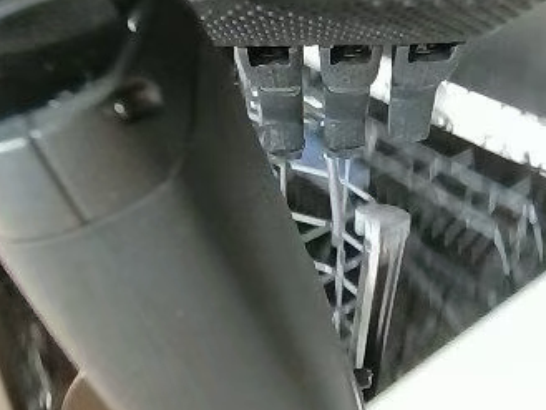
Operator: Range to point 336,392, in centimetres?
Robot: 8.3 centimetres
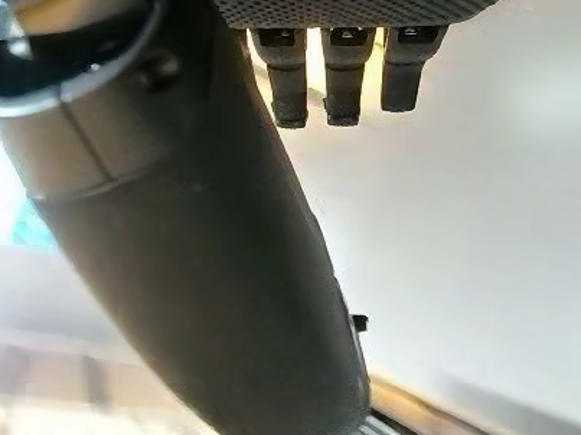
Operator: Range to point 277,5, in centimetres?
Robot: 6.8 centimetres
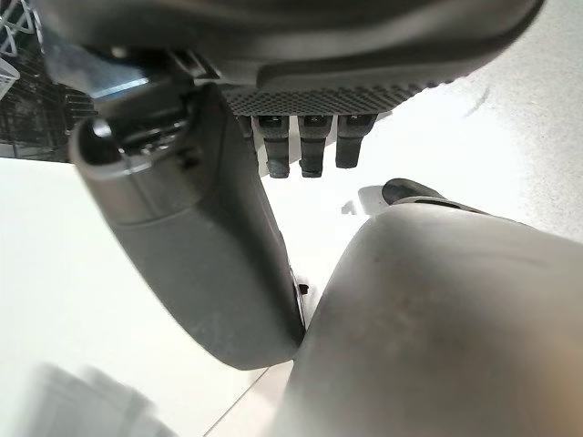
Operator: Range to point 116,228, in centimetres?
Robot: 5.5 centimetres
